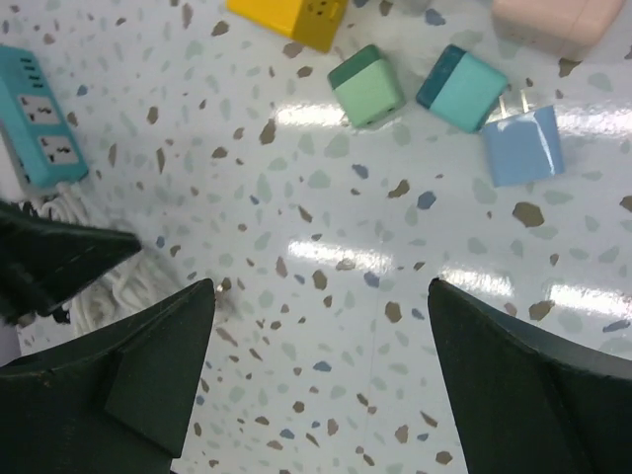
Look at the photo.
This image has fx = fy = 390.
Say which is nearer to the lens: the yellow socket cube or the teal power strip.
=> The yellow socket cube
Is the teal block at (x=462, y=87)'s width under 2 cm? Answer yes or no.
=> No
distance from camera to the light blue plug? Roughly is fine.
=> 24 cm
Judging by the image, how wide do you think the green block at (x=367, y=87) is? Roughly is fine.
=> 4 cm
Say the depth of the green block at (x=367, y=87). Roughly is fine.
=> 27 cm
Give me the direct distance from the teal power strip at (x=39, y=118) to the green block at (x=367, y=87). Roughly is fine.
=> 39 cm
